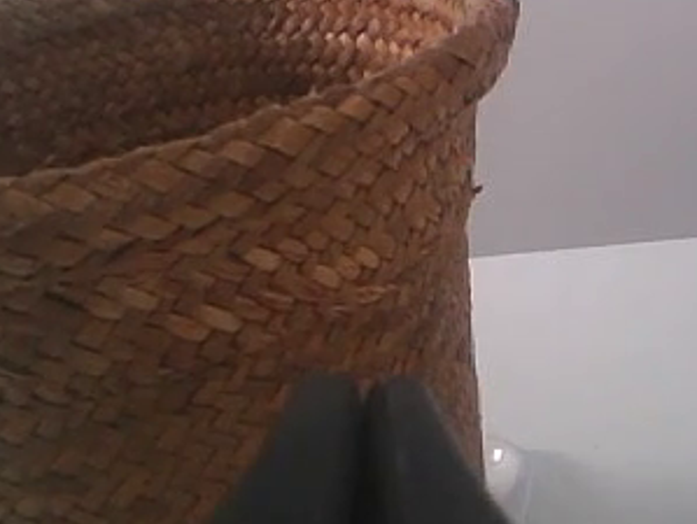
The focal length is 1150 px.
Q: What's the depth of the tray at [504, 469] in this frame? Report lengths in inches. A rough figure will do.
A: Around 21 in.
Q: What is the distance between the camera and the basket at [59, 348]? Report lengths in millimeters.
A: Approximately 248 mm.
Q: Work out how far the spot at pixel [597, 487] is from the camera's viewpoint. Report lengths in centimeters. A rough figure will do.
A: Around 50 cm.
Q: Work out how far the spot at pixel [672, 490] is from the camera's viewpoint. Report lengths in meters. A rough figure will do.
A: It's roughly 0.49 m from the lens.
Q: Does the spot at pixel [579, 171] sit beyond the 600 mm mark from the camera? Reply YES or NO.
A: YES
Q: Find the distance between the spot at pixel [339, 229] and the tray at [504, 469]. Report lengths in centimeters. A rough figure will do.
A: I'd say 29 cm.
